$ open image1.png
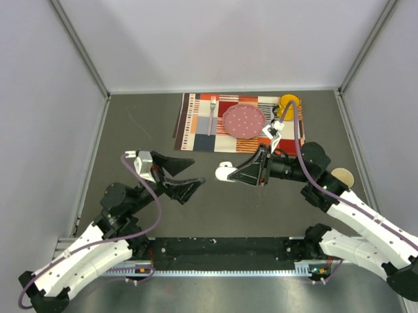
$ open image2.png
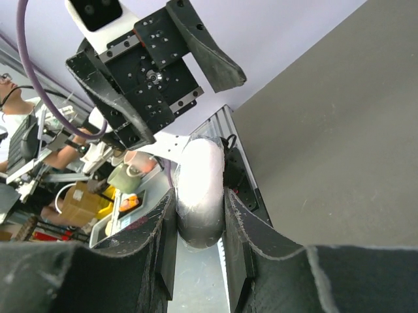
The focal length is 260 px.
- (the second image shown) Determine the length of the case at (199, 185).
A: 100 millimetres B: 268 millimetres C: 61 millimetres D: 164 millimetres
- C
